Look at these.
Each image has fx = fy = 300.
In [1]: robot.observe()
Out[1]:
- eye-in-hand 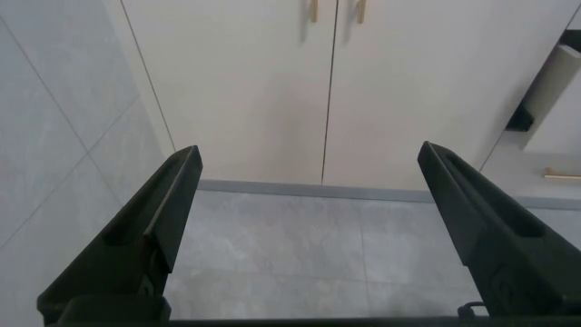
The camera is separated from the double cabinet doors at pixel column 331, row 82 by 647 mm.
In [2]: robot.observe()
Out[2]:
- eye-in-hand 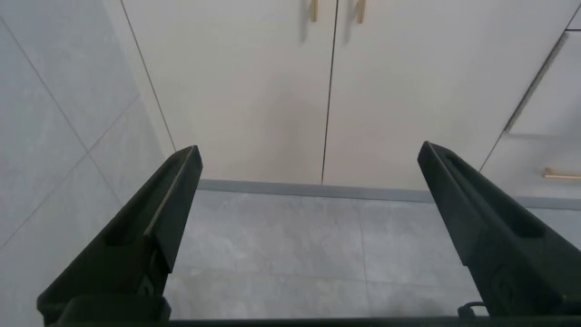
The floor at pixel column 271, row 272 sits 825 mm from the camera.
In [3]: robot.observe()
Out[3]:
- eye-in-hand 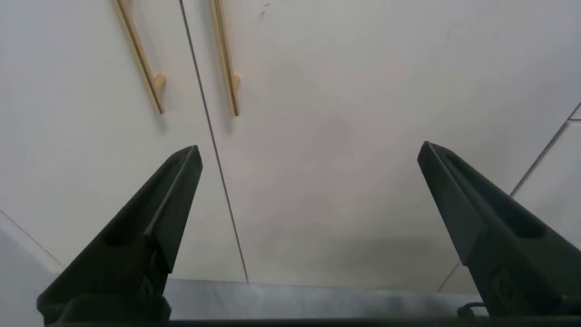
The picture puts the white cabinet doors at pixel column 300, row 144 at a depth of 361 mm.
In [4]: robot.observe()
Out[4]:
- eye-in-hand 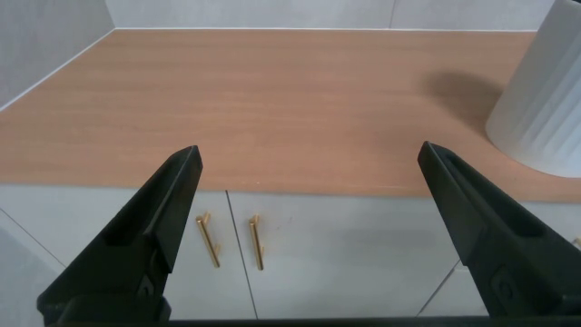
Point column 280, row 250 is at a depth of 544 mm.
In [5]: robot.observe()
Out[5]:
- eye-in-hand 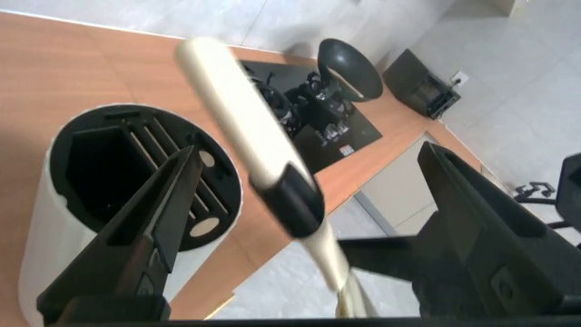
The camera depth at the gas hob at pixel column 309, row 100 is 764 mm.
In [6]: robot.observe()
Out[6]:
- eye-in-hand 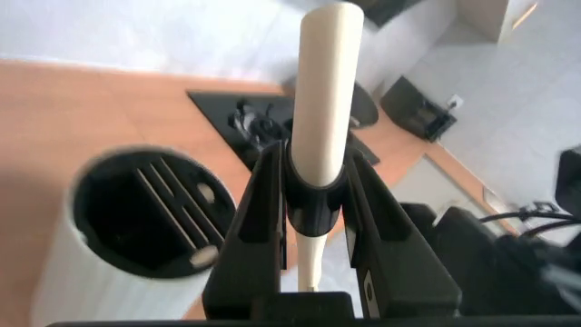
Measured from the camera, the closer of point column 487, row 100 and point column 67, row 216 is point column 67, row 216.
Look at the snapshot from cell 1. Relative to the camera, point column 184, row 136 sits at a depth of 782 mm.
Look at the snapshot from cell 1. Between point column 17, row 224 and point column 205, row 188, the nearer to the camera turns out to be point column 17, row 224.
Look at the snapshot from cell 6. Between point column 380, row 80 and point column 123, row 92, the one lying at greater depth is point column 380, row 80.
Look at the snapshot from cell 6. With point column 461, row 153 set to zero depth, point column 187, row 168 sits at -1487 mm.
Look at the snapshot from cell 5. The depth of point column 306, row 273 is 1659 mm.
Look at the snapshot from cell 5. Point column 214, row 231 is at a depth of 219 mm.
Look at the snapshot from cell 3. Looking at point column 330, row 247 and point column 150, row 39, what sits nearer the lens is point column 150, row 39.
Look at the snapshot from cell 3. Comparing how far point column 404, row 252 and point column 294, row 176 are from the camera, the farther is point column 404, row 252.
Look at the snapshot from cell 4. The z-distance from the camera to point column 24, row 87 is 576 mm.
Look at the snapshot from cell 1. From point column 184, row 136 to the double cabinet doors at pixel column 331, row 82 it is 407 mm.
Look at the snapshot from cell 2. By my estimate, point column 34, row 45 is 422 mm from the camera.
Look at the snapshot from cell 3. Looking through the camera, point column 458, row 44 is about 268 mm away.
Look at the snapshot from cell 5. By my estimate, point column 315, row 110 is 767 mm from the camera.
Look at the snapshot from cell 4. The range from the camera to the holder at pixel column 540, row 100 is 376 mm.
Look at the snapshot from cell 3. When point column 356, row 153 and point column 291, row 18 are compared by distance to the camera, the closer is point column 291, row 18.
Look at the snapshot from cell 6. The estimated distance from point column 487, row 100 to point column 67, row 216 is 2002 mm.
